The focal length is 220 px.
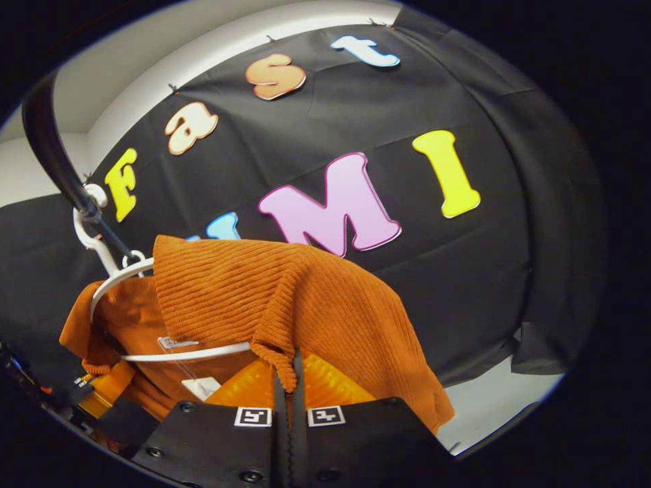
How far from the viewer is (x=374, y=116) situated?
0.57 m

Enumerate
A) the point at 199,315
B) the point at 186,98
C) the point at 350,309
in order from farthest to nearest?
the point at 186,98 → the point at 350,309 → the point at 199,315

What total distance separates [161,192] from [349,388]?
0.90 metres

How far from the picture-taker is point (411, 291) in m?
0.70

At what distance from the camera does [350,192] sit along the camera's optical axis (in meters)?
0.63

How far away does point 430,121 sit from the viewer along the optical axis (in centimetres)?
55.4

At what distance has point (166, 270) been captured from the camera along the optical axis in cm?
10.3

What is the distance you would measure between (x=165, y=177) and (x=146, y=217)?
0.674 feet

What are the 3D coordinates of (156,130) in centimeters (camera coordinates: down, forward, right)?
(-56.8, 58.0, -67.8)

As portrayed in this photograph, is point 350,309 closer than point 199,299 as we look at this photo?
No

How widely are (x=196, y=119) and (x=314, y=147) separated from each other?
1.586 ft

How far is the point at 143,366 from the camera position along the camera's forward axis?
0.13m

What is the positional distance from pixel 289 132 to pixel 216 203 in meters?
0.37

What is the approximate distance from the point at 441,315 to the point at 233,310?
2.791 ft

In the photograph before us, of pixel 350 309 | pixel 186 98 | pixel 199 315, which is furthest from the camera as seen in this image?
pixel 186 98

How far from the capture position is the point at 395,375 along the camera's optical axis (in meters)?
0.12

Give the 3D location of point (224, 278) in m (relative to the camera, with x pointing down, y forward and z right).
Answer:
(0.022, 0.109, -0.055)

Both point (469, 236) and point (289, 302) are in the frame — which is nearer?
point (289, 302)

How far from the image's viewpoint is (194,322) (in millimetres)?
96

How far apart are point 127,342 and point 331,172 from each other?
65.2 centimetres

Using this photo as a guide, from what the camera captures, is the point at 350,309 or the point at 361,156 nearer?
the point at 350,309

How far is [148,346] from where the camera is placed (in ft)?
0.44

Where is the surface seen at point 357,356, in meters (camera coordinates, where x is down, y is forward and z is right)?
(0.080, 0.121, 0.024)
